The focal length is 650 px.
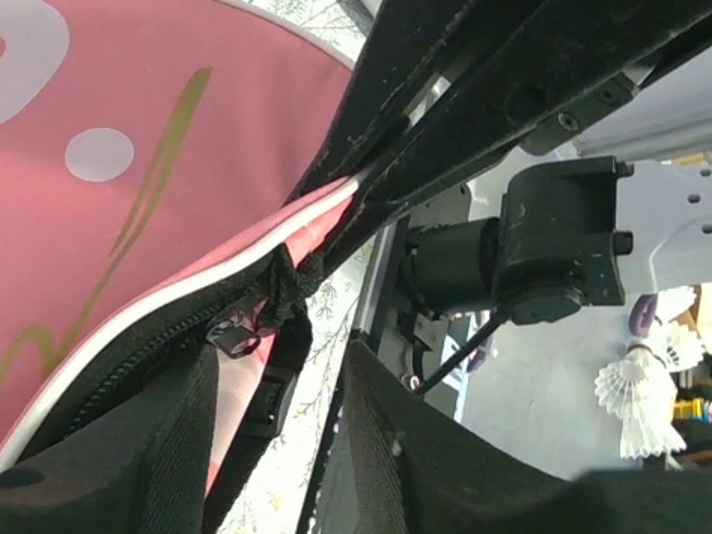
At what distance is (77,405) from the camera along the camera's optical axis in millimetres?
108

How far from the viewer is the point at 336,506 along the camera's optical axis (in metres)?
0.388

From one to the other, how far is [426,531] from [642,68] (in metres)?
0.125

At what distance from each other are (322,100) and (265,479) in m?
0.232

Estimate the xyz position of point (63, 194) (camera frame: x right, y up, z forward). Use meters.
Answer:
(-0.082, 0.020, 0.175)

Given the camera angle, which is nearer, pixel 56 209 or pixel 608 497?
pixel 608 497

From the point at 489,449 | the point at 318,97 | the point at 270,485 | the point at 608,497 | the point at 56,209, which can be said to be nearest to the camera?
the point at 608,497

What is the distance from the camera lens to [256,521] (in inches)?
13.43

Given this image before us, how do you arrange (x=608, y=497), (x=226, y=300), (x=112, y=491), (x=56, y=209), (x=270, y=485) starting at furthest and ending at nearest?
(x=270, y=485), (x=56, y=209), (x=226, y=300), (x=112, y=491), (x=608, y=497)

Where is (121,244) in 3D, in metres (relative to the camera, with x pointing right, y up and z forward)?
(-0.063, 0.006, 0.168)

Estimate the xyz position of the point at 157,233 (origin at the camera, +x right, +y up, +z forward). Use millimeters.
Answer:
(-54, 9, 172)

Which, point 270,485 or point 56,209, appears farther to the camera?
point 270,485

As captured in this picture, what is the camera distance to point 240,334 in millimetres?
141

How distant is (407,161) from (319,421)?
0.272m

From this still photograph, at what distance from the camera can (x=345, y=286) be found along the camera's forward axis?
0.427 meters

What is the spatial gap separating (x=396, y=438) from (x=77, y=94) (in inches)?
6.16

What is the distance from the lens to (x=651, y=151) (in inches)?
29.47

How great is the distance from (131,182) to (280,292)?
0.223ft

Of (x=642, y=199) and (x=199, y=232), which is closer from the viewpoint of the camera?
(x=199, y=232)

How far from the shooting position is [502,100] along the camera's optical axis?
133 millimetres

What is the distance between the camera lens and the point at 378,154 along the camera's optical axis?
0.497 feet

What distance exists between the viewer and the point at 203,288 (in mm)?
123

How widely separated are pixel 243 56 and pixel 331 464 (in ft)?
0.875
